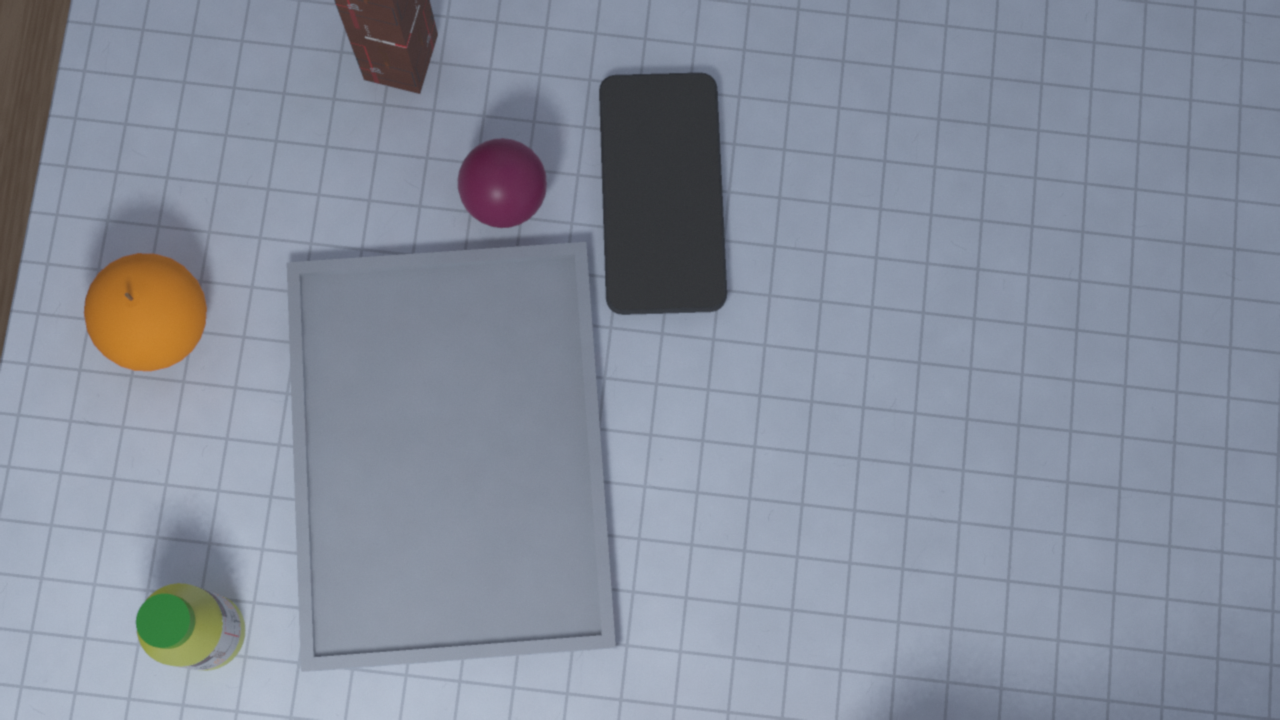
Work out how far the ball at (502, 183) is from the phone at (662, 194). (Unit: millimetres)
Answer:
111
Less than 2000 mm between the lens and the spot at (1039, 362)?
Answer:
Yes.
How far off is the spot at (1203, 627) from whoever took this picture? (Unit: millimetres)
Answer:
1078
